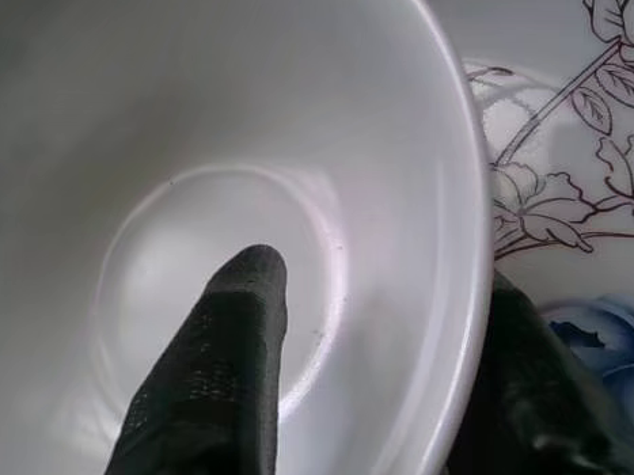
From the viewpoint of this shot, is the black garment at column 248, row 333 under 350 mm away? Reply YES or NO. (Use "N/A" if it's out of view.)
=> N/A
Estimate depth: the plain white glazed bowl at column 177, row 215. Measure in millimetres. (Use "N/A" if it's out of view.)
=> 148 mm
